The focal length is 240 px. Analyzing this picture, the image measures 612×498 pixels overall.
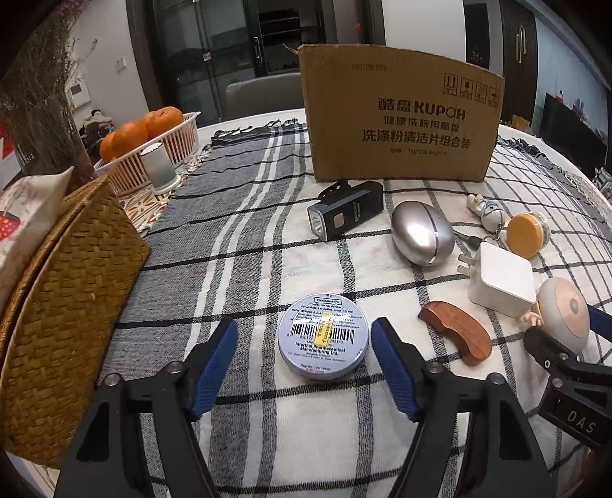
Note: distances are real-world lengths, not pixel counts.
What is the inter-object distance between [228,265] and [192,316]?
52mm

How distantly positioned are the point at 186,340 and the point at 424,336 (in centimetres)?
15.6

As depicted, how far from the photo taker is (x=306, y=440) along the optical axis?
9.6 centimetres

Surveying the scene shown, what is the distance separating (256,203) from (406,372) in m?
0.21

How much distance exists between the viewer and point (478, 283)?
127 mm

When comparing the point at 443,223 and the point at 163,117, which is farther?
the point at 163,117

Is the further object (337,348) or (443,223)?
(443,223)

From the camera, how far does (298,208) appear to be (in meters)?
0.23

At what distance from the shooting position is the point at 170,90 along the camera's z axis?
1127 mm

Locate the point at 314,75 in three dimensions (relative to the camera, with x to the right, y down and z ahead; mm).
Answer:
(10, -162, 160)

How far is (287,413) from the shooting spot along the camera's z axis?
10.7 centimetres

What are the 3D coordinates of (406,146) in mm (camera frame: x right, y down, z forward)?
(107, -119, 207)

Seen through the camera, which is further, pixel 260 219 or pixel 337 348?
pixel 260 219

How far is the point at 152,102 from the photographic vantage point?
1098mm

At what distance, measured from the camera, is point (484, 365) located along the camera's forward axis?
104mm

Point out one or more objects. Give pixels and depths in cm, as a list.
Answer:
- cardboard box (397,114): 18.2 cm
- white charger (501,278): 11.9 cm
- silver egg-shaped case (422,238): 14.8 cm
- black flashlight (346,214): 18.4 cm
- round metal tin (323,338): 11.7 cm
- wooden comb (457,332): 11.3 cm

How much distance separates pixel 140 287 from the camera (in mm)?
178

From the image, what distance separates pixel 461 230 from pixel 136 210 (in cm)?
41.7
